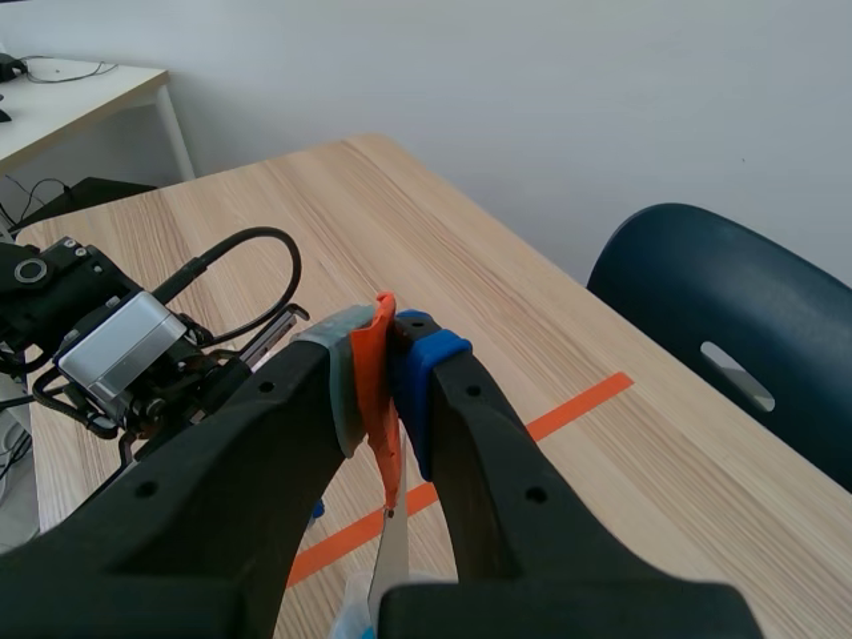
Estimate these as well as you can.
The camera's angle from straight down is 45 deg.
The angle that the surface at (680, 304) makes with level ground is 71 deg.
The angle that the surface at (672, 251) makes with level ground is 50 deg.
